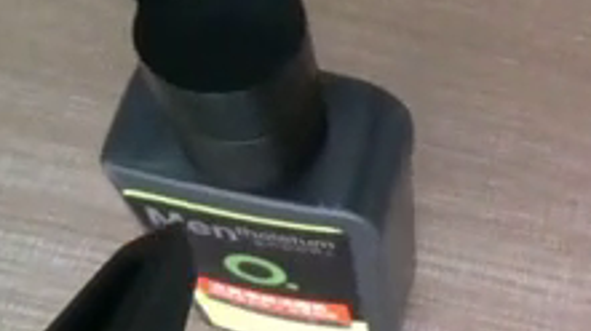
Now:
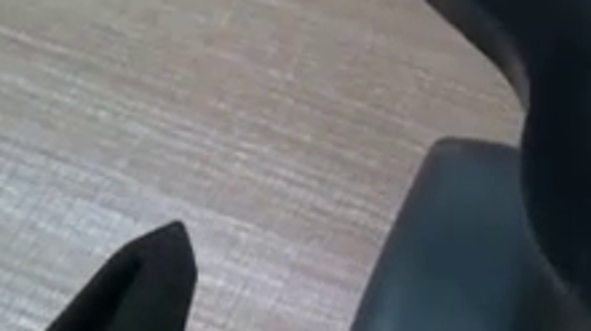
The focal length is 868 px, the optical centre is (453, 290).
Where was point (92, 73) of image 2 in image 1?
out of view
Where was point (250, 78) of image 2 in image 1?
[71, 51]
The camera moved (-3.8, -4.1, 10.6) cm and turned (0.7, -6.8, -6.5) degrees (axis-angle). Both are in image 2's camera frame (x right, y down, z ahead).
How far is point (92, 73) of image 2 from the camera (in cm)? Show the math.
Match in image 1: out of view, so can't triangulate
Estimated depth ≈ 21.7 cm
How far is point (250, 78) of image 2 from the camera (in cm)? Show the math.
Match in image 1: (71, 51)
Lens distortion: small
With the camera's turn undone = (71, 51) rotated by (-0.7, 6.8, 6.5) degrees = (216, 38)
Shift in y = 38 − 78 = -40 px
Pixels from centre = 38 − 290 = -252 px
Depth = (focal length × move down − pixels from centre × move ahead) / shift = (868 × (-4.1) − (-252) × 10.6) / (-40) = (-3558.8 − (-2671.2)) / (-40) = -887.6 / (-40) = 22.2 cm
